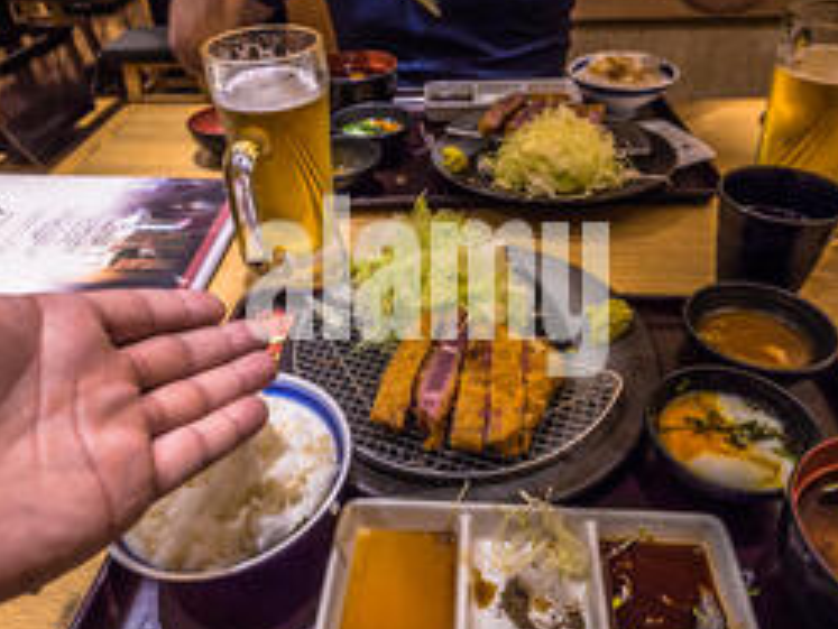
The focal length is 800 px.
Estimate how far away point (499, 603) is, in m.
0.313
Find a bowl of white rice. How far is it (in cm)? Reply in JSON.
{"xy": [250, 516], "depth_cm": 33.8}
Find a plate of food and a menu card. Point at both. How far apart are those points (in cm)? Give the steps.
Plate of food: pixel (476, 368), depth ≈ 41.7 cm
Menu card: pixel (95, 233), depth ≈ 53.1 cm
Difference in the image plane ≈ 26.1 cm
Depth difference = 53.1 - 41.7 = 11.4 cm
Total distance = √(difference in the image plane² + depth difference²) = √(26.1² + 11.4²) = 28.5 cm
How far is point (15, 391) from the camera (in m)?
0.323
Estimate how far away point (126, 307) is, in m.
0.377
